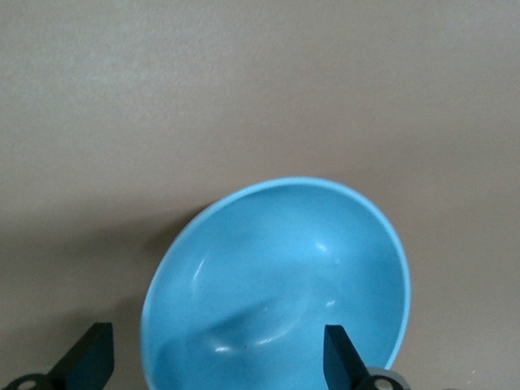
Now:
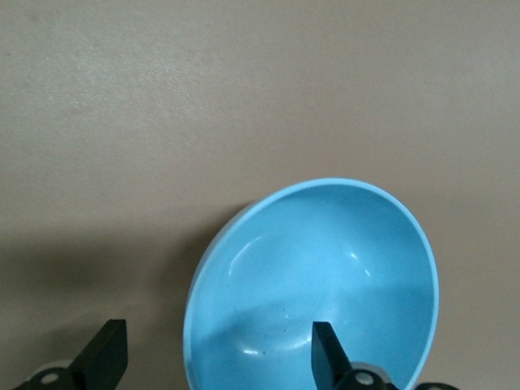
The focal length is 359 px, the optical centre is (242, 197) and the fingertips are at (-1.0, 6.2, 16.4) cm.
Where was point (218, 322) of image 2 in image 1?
[183, 325]
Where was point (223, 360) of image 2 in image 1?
[194, 361]
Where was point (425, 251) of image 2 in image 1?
[391, 239]
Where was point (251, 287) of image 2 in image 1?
[221, 283]
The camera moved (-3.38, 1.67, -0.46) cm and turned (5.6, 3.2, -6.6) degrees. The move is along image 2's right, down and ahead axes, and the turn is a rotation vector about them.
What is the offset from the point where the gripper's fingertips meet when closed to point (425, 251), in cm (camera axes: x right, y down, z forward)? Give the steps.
Match in image 1: (391, 239)
Lens distortion: small
With the camera's turn undone = (391, 239) rotated by (-5.6, -3.2, 6.6) degrees = (363, 290)
Shift in x = 363 - 425 = -62 px
Pixels from centre = 363 - 242 = 121 px
Depth = (focal length * move right - pixels from centre * move ahead) / shift = (359 * (-3.38) - 121 * (-0.46)) / (-62) = (-1213.42 - (-55.66)) / (-62) = -1157.76 / (-62) = 18.7 cm
Right of the camera = (x - centre x) * depth / focal length = (425 - 242) * 18.7 / 359 = 9.5 cm
Down from the camera = (y - centre y) * depth / focal length = (251 - 197) * 18.7 / 359 = 2.8 cm
From the fingertips = (right, down, depth) - fingertips = (9.5, 2.8, 18.7) - (-1.0, 6.2, 16.4) = (10.5, -3.4, 2.3) cm
If I closed now, would that point be between the fingertips? no
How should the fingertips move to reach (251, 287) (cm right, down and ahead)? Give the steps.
Match in image 1: (221, 283)
Lens distortion: small
With the camera's turn undone = (221, 283) rotated by (-5.6, -3.2, 6.6) degrees = (188, 317)
Shift in x = 188 - 251 = -63 px
Pixels from centre = 188 - 242 = -54 px
Depth = (focal length * move right - pixels from centre * move ahead) / shift = (359 * (-3.38) - (-54) * (-0.46)) / (-63) = (-1213.42 - 24.84) / (-63) = -1238.26 / (-63) = 19.7 cm
Right of the camera = (x - centre x) * depth / focal length = (251 - 242) * 19.7 / 359 = 0.5 cm
Down from the camera = (y - centre y) * depth / focal length = (287 - 197) * 19.7 / 359 = 4.9 cm
From the fingertips = (right, down, depth) - fingertips = (0.5, 4.9, 19.7) - (-1.0, 6.2, 16.4) = (1.5, -1.3, 3.3) cm
If I closed now, would that point be between the fingertips? no
